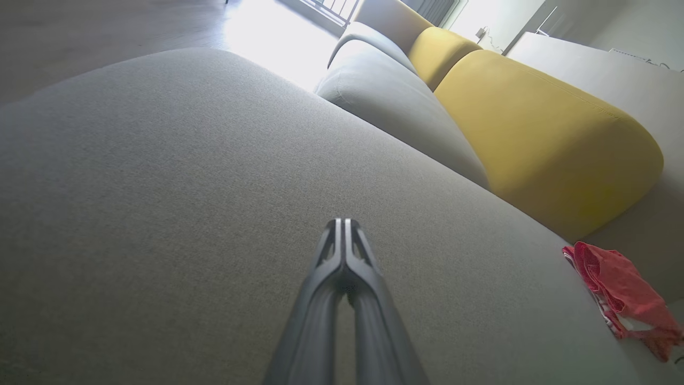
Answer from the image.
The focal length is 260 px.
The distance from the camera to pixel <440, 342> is 210 mm.
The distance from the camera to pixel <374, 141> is 404 mm.
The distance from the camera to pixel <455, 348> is 213 mm.
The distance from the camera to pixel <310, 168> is 273 mm.
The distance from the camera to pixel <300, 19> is 2547 mm.
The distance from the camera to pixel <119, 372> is 123 mm.
